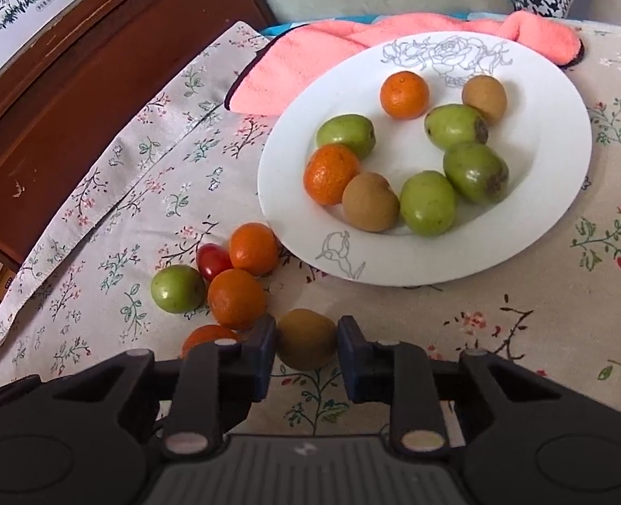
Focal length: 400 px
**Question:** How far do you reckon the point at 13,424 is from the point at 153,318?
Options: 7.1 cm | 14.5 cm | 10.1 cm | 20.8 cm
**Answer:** 20.8 cm

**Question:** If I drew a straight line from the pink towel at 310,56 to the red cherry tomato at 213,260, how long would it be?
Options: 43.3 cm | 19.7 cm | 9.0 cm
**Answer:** 19.7 cm

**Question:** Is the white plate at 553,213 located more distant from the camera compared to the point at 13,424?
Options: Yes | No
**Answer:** Yes

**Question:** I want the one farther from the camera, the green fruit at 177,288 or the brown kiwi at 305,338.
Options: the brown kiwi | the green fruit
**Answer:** the green fruit

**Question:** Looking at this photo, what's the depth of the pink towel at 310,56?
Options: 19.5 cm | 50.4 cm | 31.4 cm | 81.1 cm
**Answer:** 31.4 cm

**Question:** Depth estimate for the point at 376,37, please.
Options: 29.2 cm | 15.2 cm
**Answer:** 29.2 cm

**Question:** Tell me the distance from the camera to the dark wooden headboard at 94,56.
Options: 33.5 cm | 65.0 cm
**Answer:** 33.5 cm

